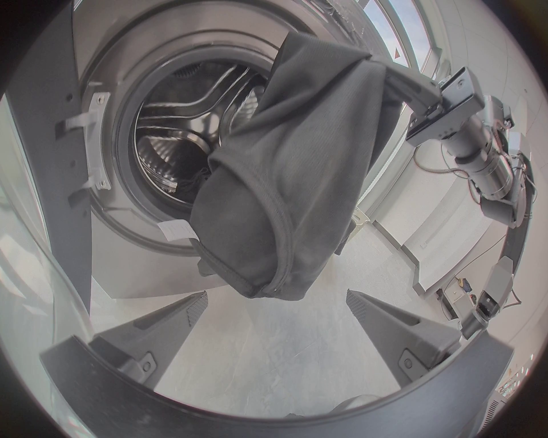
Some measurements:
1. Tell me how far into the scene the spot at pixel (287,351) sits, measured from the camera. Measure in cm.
Around 41.3cm.
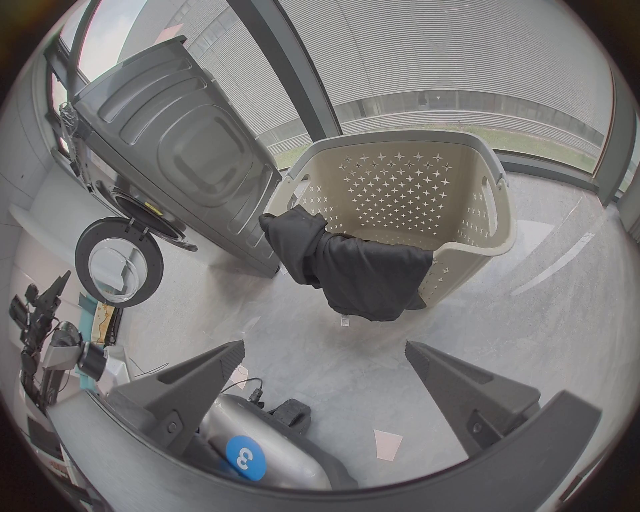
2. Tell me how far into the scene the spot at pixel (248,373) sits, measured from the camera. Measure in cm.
Around 54.0cm.
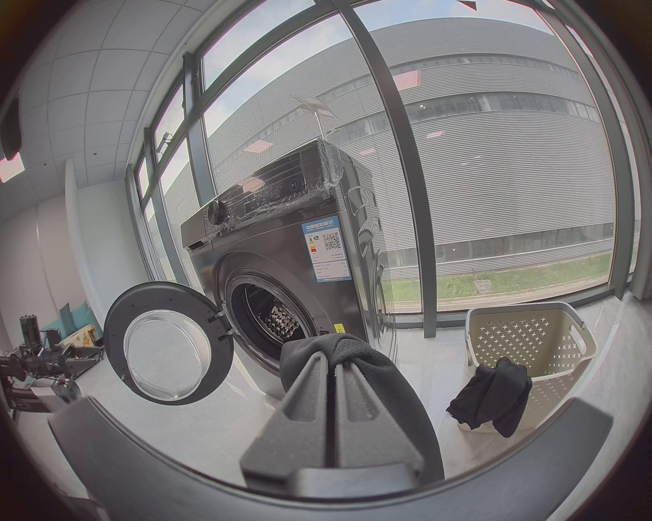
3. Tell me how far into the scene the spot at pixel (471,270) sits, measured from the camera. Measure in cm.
Around 74.7cm.
